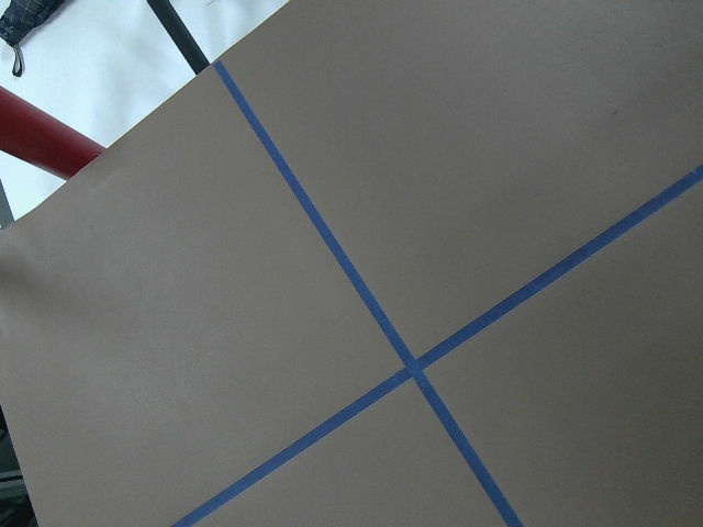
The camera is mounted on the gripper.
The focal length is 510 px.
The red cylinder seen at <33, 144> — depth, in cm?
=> around 56.8 centimetres
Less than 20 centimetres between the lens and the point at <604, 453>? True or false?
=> false
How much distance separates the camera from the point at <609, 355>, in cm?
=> around 38.4 centimetres
